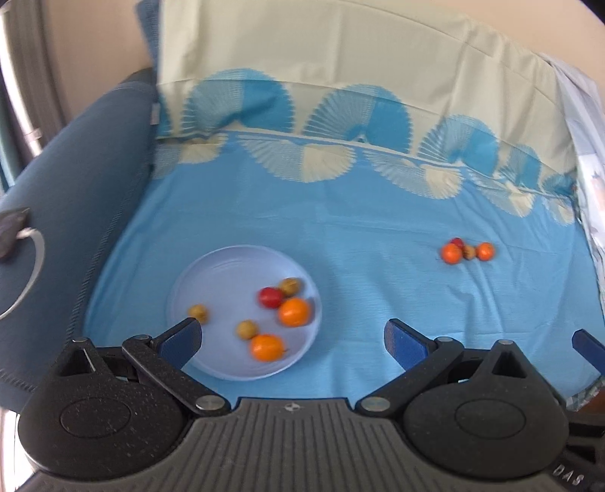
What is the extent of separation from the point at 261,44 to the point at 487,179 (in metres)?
0.681

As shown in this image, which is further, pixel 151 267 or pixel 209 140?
pixel 209 140

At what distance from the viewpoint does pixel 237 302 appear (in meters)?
0.377

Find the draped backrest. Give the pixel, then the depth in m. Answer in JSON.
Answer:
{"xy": [340, 76], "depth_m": 0.530}

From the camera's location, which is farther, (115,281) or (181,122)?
(181,122)

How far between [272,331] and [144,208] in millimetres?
316

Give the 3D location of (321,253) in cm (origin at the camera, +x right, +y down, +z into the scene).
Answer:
(4.2, -0.1, 45.3)

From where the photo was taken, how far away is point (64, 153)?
1.047ft

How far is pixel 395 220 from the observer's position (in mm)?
516

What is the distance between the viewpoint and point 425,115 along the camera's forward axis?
59.1 centimetres

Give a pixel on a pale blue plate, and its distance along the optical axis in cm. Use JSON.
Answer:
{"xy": [227, 272], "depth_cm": 39.9}

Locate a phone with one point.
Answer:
[9,235]

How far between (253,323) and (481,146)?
2.410 feet

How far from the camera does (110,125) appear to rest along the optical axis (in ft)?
1.330

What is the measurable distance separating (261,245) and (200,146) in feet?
0.997

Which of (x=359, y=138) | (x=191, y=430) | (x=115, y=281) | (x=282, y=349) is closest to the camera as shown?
(x=191, y=430)

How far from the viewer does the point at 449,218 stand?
1.758 ft

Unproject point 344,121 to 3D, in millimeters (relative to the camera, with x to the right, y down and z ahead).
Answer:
(116, -309, 604)

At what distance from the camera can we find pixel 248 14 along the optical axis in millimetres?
425

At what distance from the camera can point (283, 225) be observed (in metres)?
0.478
